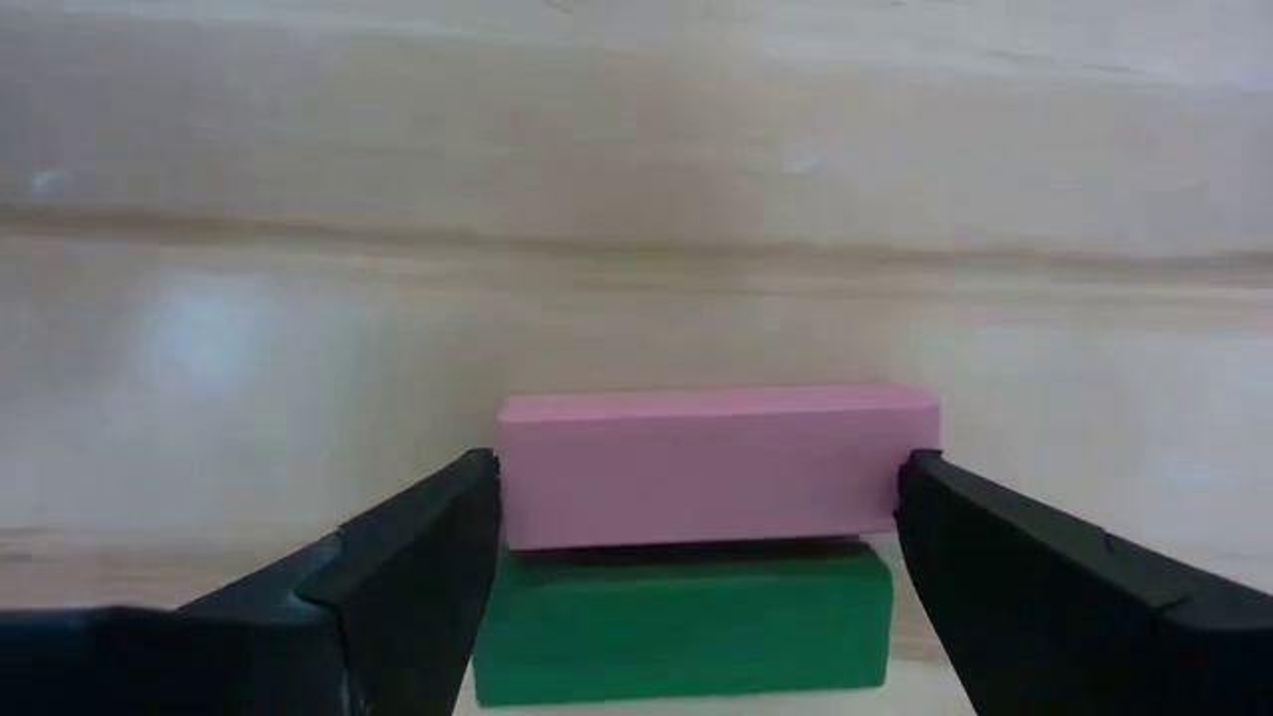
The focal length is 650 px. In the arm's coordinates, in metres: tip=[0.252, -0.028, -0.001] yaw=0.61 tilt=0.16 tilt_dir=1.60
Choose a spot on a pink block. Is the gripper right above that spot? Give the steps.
Pink block: at (717, 462)
Going straight down, the gripper lands at: (701, 476)
Offset right in the picture ≈ 0.001 m
Offset up in the picture ≈ 0.004 m
Picture right, in the arm's axes = (cos(yaw), sin(yaw)) = (cos(0.61), sin(0.61)) = (0.820, 0.573)
Picture up, in the arm's axes = (-sin(yaw), cos(yaw)) = (-0.573, 0.820)
Move = offset right × picture right + offset up × picture up = 0.001 × (0.820, 0.573) + 0.004 × (-0.573, 0.820) = (-0.001, 0.004) m
Target = tip + move = (0.252, -0.028) + (-0.001, 0.004) = (0.251, -0.024) m
Length of the move = √((-0.001)² + 0.004²) = 0.004 m
Lined up (within 0.02 m)? 0.004 < 0.02, so yes
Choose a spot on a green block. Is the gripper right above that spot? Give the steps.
Green block: at (677, 621)
Going straight down, the gripper lands at: (701, 476)
Offset right in the picture ≈ -0.005 m
Offset up in the picture ≈ -0.025 m
Picture right, in the arm's axes = (cos(yaw), sin(yaw)) = (cos(0.61), sin(0.61)) = (0.820, 0.573)
Picture up, in the arm's axes = (-sin(yaw), cos(yaw)) = (-0.573, 0.820)
Move = offset right × picture right + offset up × picture up = -0.005 × (0.820, 0.573) + (-0.025) × (-0.573, 0.820) = (0.010, -0.023) m
Target = tip + move = (0.252, -0.028) + (0.010, -0.023) = (0.262, -0.051) m
Length of the move = √(0.010² + (-0.023)²) = 0.025 m
Lined up (within 0.02 m)? 0.025 ≥ 0.02, so no
